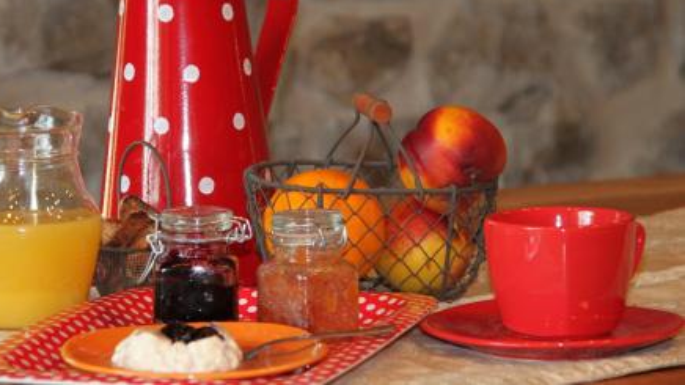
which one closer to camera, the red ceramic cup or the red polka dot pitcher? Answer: red ceramic cup
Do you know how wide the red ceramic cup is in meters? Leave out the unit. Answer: 0.10
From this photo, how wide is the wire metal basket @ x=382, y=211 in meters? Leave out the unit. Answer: 0.18
